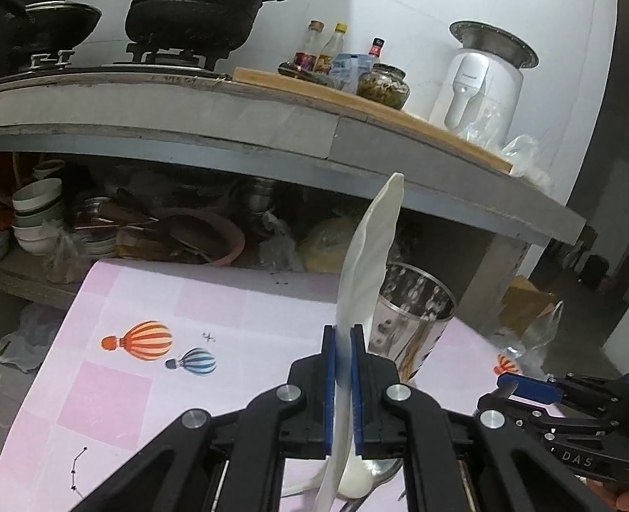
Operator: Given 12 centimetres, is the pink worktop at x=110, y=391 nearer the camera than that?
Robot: No
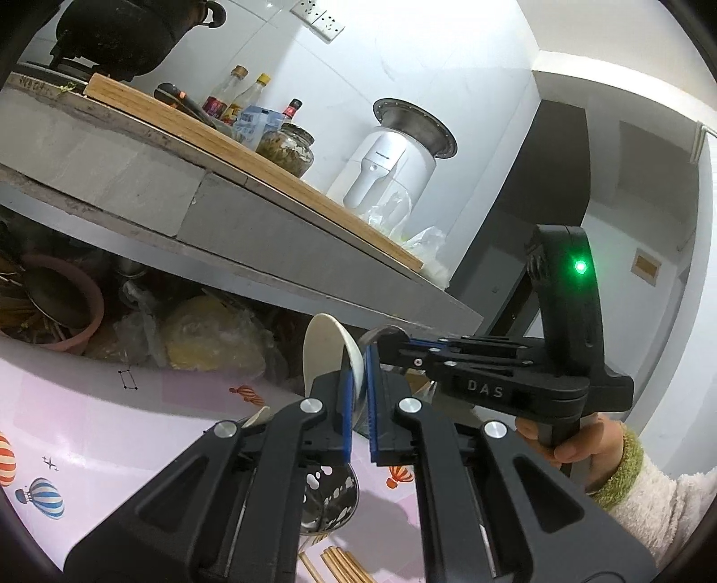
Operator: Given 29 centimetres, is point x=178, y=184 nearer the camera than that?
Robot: Yes
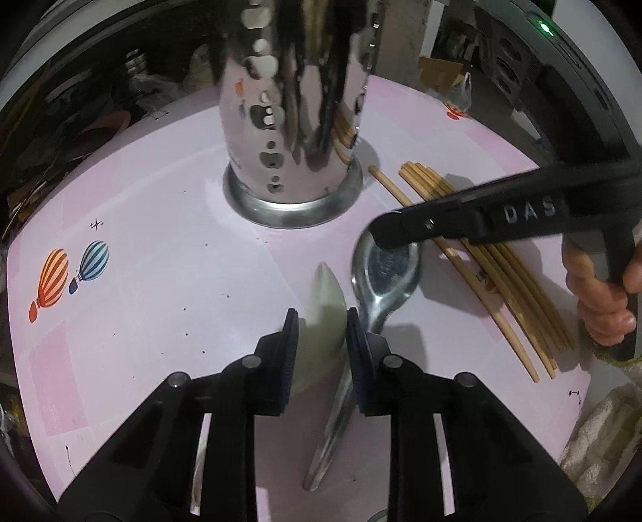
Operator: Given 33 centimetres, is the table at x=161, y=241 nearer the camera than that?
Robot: Yes
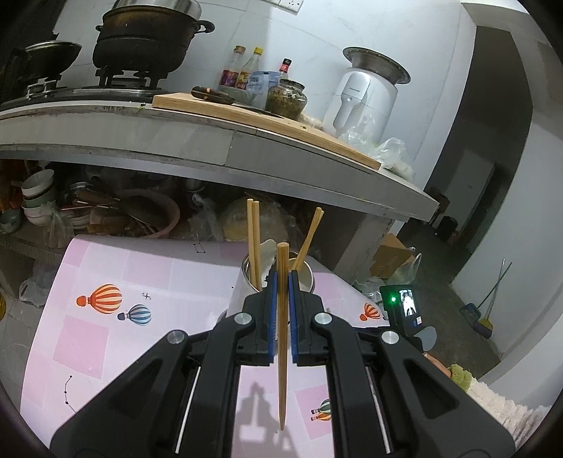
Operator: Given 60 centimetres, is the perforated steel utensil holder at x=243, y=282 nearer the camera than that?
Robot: Yes
